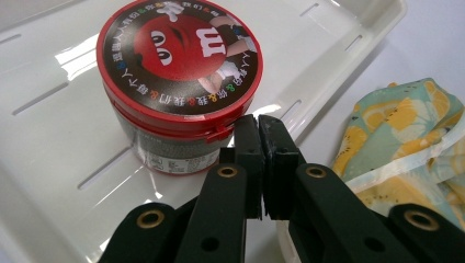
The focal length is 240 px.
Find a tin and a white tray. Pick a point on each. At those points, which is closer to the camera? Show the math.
Tin: pixel (178, 82), depth ≈ 8.2 cm
White tray: pixel (48, 164), depth ≈ 13.7 cm
Comparison: 8.2 < 13.7
Closer to the camera: tin
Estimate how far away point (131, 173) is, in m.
0.143
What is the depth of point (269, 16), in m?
0.226
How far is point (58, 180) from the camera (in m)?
0.135
